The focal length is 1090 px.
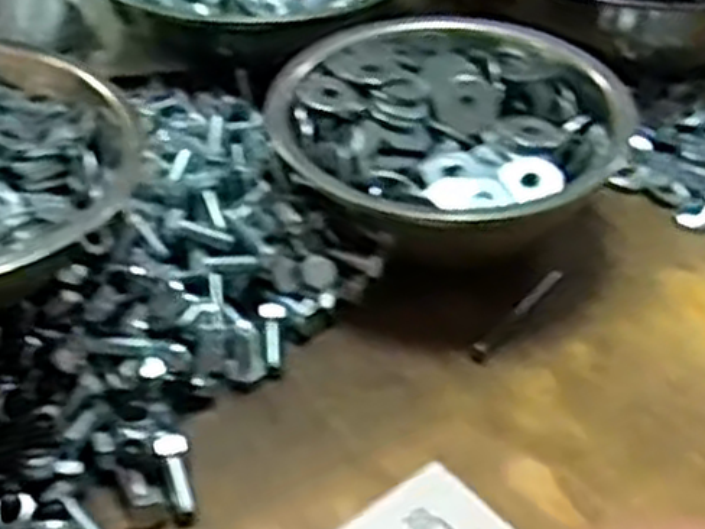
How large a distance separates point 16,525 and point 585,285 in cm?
29.7

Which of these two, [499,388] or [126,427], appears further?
[499,388]

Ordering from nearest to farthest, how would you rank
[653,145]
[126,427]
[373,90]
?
1. [126,427]
2. [373,90]
3. [653,145]

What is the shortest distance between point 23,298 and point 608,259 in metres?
0.296

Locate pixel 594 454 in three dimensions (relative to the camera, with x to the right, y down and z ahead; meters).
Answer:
(0.102, 0.080, 0.478)

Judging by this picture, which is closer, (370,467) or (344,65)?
(370,467)

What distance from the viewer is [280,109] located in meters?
0.546

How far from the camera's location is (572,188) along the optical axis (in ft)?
1.750

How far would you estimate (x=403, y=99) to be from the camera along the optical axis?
1.854 feet

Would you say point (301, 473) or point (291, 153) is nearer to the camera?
point (301, 473)

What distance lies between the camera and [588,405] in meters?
0.496

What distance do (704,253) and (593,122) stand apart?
0.096 m

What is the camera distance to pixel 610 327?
53.2 centimetres

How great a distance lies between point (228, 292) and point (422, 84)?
0.152 m

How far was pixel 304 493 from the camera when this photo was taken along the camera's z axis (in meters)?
0.453

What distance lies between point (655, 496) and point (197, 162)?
26.3 centimetres

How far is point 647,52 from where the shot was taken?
2.201 ft

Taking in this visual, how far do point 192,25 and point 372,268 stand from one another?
0.716 ft

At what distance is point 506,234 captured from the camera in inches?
22.66

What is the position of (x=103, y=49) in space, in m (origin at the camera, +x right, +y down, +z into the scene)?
(-0.160, -0.138, 0.682)

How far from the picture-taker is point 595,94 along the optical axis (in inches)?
22.13

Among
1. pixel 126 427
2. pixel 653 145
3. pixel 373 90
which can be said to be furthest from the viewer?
pixel 653 145

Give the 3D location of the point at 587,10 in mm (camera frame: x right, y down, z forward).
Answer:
(142, -155, 671)
